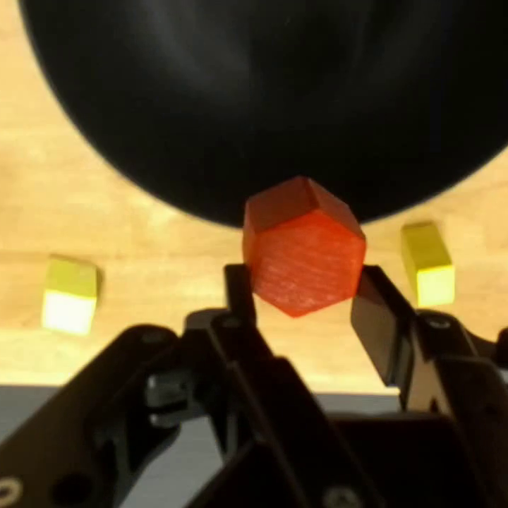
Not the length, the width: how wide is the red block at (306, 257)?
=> About 1.4 in.
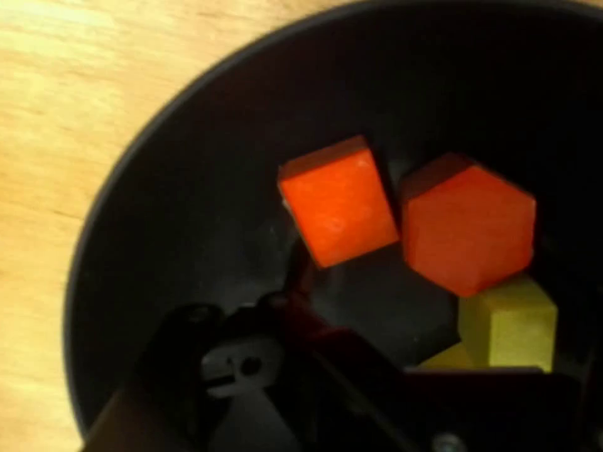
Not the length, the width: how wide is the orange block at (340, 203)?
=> About 1.1 in.
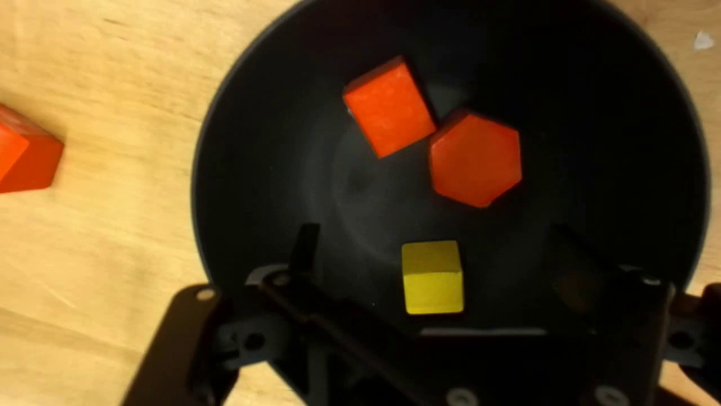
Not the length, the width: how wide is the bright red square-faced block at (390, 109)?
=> About 1.1 in.
